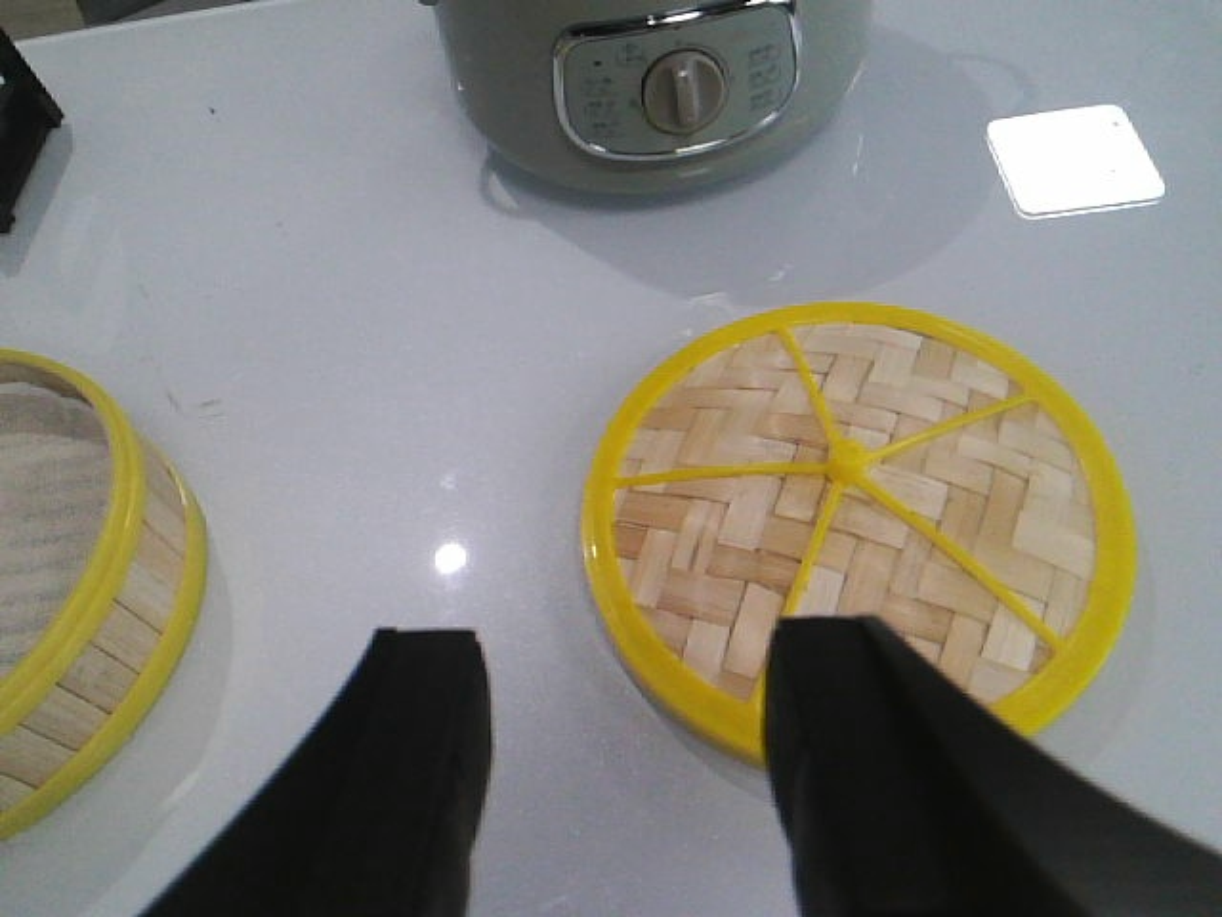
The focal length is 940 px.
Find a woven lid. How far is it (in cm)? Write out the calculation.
Pixel: (858, 516)
Edge pixels: (584, 551), (1130, 498)
Apparent size = sqrt((1130 - 584)^2 + (551 - 498)^2) = 549 px
Real size ≈ 21.9 cm
Distance from the camera = focal length * real size / apparent size = 940 * 21.9 / 549 = 37.5 cm
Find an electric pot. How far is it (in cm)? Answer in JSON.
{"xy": [652, 86], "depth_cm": 45.0}
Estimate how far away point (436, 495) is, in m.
0.445
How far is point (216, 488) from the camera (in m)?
0.464
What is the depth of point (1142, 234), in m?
0.481
